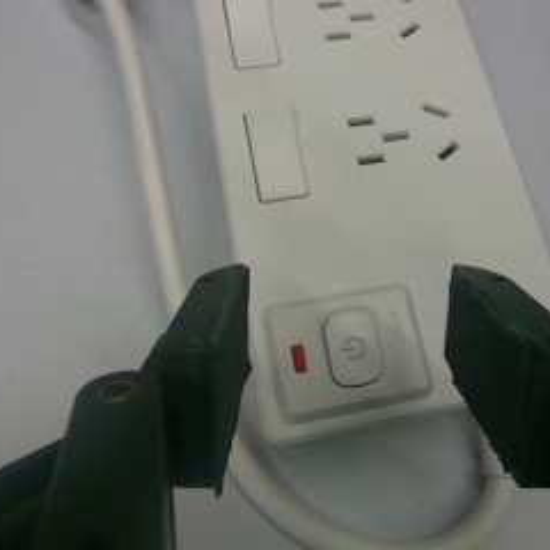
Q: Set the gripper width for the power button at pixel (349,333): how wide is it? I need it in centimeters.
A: 1.3 centimeters.
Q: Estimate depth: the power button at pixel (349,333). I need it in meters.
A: 0.124 meters.
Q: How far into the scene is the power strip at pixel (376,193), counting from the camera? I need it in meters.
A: 0.138 meters.
